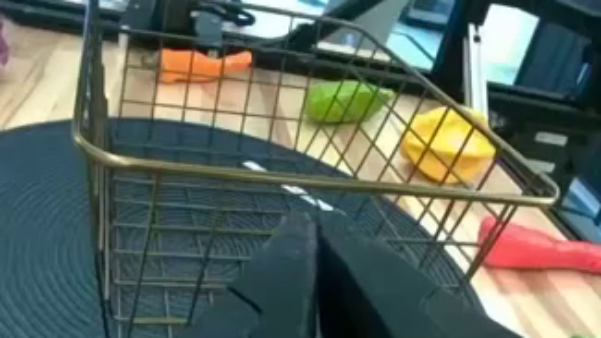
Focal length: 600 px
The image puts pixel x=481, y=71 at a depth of 747 millimeters.
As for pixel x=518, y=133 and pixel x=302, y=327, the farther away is pixel x=518, y=133.
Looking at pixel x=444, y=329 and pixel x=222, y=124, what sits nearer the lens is pixel x=444, y=329.
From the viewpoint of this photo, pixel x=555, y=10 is 758 millimeters away.
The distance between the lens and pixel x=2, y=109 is 484 millimeters.
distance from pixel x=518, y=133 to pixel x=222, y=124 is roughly 467 millimeters
